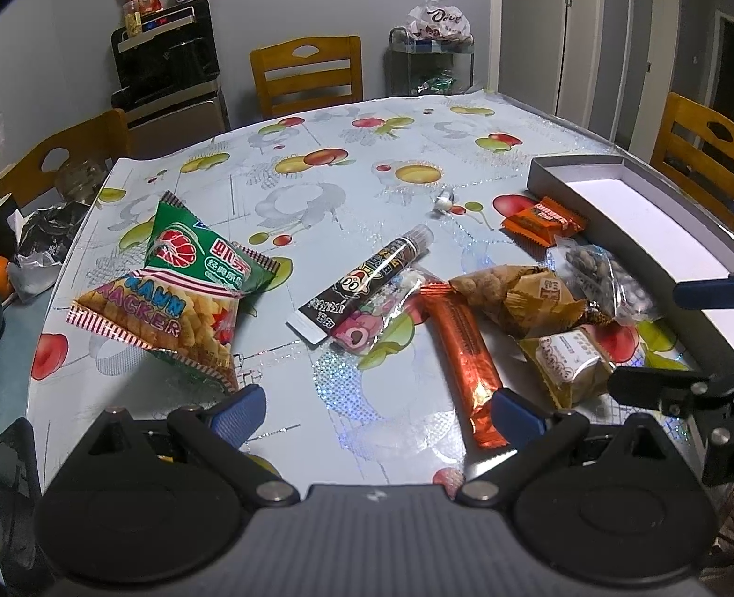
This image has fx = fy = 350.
(1) How much further from the lens than the long orange bar at (467, 353) is the orange wrapper at (542, 220)? Answer in a sentence.
Solution: In this image, the orange wrapper at (542, 220) is behind the long orange bar at (467, 353) by roughly 7.8 cm.
(2) Let me check the distance from the long orange bar at (467, 353) to the black stick pack at (363, 283). Answer in a sentence.
Solution: distance from the long orange bar at (467, 353) to the black stick pack at (363, 283) is roughly 8.8 cm
(3) Is the black stick pack at (363, 283) nearer the camera than the green prawn cracker bag at (181, 292), or is it the reverse? Answer in a sentence.
Solution: Of the black stick pack at (363, 283) and the green prawn cracker bag at (181, 292), the one in front from the camera's view is the green prawn cracker bag.
(4) I want to know how far the empty grey box at (650, 212) is from the camera. Answer in a sentence.
Solution: The estimated depth of the empty grey box at (650, 212) from the camera is 31.9 cm.
(5) Out of pixel (292, 48) and pixel (382, 44), which is closer in? Answer in a sentence.
Solution: Of pixel (292, 48) and pixel (382, 44), the shallower in depth is pixel (292, 48).
(6) Measure how far the orange wrapper at (542, 220) and the empty grey box at (650, 212) are from each other. Answer in a sentence.
Solution: The vector from the orange wrapper at (542, 220) to the empty grey box at (650, 212) has a length of 20.7 cm.
(7) How far does pixel (135, 356) lie from the point of view of this shot? Answer in a sentence.
Solution: Seen from the camera, pixel (135, 356) lies at a depth of 22.6 cm.
